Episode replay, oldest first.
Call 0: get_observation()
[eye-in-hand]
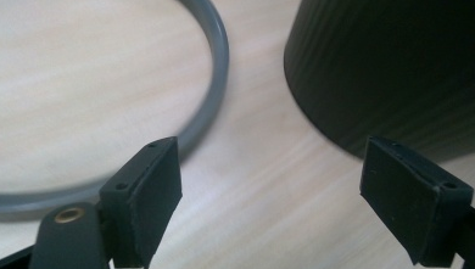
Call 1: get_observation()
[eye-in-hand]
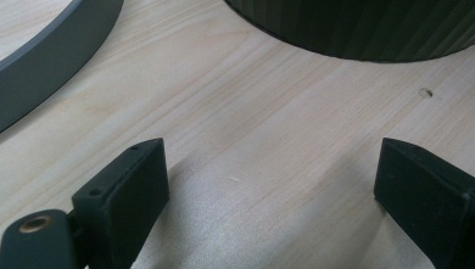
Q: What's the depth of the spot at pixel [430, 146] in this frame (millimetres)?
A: 110
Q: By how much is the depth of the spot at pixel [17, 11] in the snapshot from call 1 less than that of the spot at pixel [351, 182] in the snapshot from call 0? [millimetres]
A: 50
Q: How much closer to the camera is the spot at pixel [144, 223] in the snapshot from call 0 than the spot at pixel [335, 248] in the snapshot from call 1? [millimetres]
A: 21
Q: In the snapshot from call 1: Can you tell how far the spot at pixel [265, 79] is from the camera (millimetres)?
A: 129
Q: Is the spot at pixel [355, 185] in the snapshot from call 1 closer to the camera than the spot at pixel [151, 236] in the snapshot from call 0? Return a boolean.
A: False
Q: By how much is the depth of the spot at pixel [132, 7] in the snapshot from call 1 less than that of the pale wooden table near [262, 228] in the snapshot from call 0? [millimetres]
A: 24
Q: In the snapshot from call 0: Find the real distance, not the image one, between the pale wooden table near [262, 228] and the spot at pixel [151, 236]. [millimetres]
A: 122
